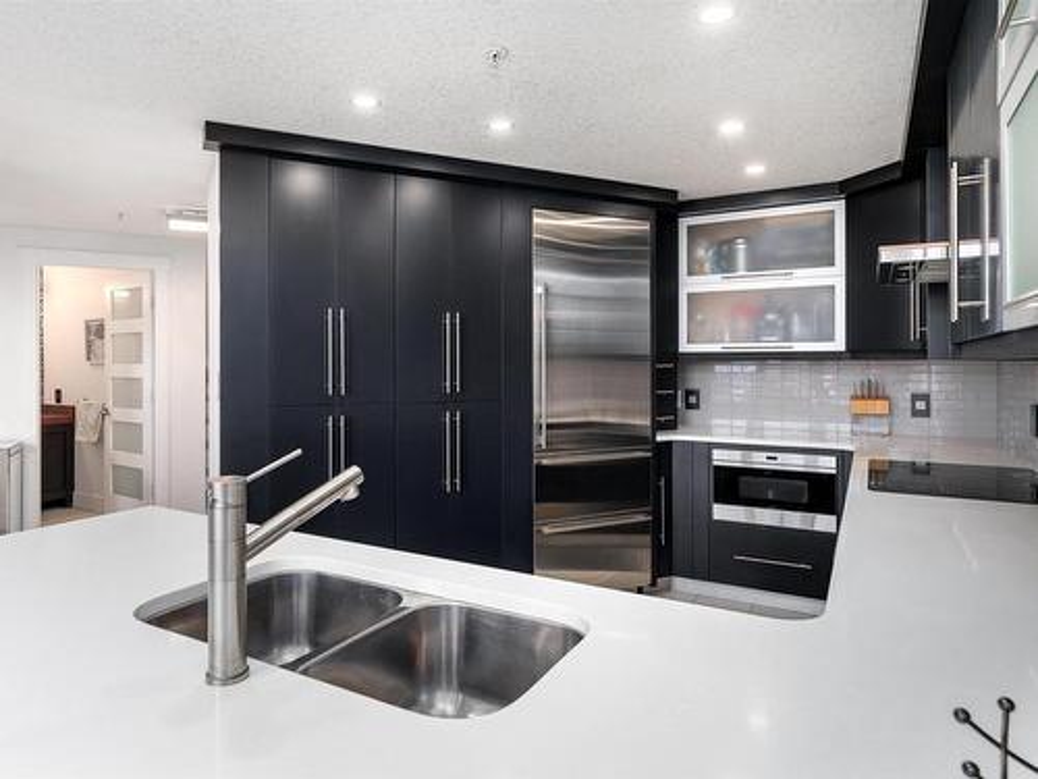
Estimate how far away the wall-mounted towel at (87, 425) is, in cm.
578.5
